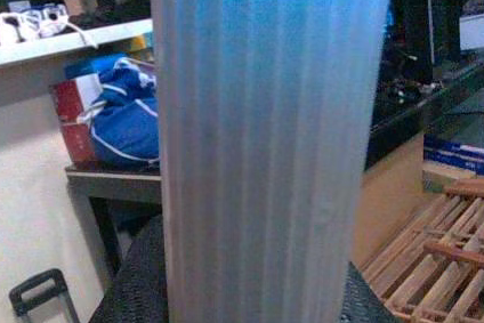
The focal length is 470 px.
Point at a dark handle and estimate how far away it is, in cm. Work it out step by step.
Location: (22, 306)
Endpoints: (12, 305), (63, 276)
Size in the image = √((63 - 12)² + (305 - 276)²) = 59 px
Actual size ≈ 14.5 cm
Depth = focal length × actual size / size in the image = 470 × 14.5 / 59 = 115.5 cm
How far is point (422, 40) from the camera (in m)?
1.023
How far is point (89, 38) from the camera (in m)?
1.056
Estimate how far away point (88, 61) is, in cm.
114.7
